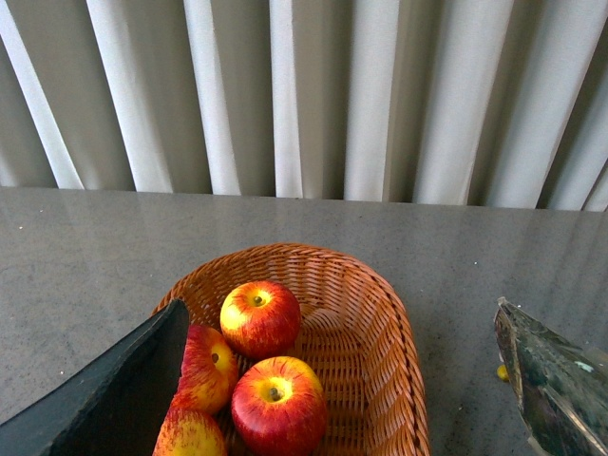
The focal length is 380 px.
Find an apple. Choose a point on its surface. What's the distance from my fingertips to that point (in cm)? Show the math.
Where the fingertips would meet: at (336, 313), depth ≈ 10.2 cm
Apple: at (279, 408), depth ≈ 25.6 cm
Forward = object depth − fingertip depth = 25.6 − 10.2 = 15.4 cm
Right of the fingertips ≈ -2.5 cm
Down from the fingertips ≈ 9.7 cm
Total distance = √(forward² + right² + down²) = √(15.4² + (-2.5)² + 9.7²) = 18.4 cm
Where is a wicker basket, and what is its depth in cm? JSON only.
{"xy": [355, 341], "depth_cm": 38.7}
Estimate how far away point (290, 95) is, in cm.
57.7
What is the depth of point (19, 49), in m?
0.566
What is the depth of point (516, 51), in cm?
55.0
